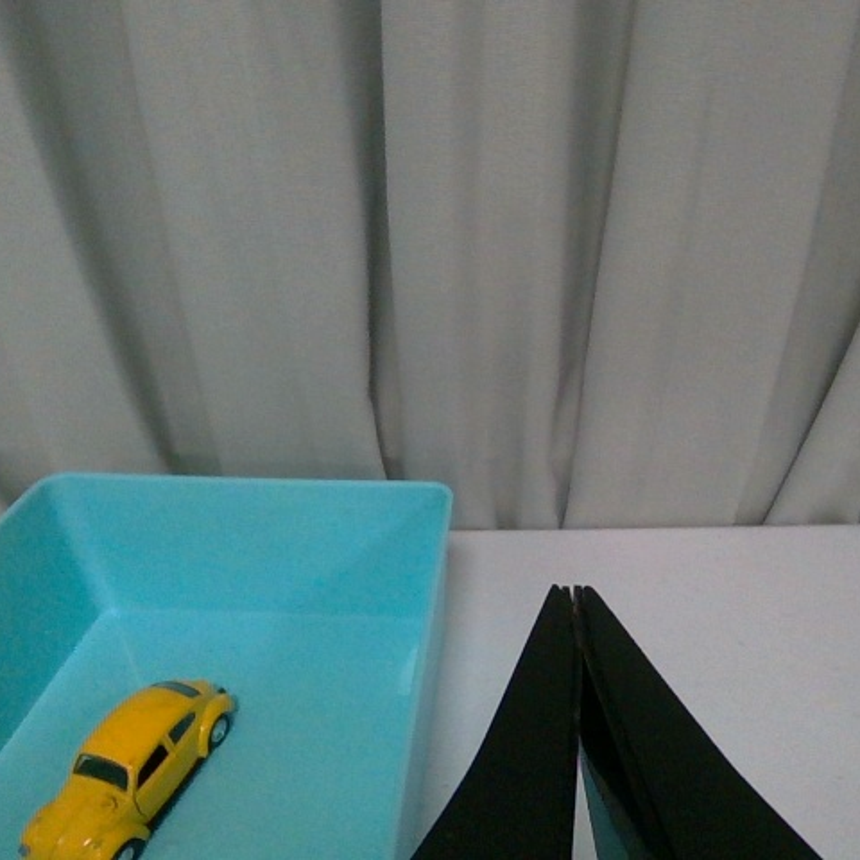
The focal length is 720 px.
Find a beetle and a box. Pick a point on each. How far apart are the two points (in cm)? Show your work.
Beetle: at (129, 792), depth ≈ 31.4 cm
Box: at (432, 593), depth ≈ 32.7 cm
Offset in the image plane ≈ 15.9 cm
Depth offset = 32.7 - 31.4 = 1.3 cm
Total distance = sqrt(offset in the image plane^2 + depth offset^2) = sqrt(15.9^2 + 1.3^2) = 16.0 cm
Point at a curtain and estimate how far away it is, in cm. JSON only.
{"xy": [495, 251], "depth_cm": 40.6}
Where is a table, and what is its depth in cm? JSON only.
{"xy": [853, 665], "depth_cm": 43.5}
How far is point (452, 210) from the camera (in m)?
0.39
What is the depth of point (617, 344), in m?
0.44
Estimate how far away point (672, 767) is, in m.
0.07
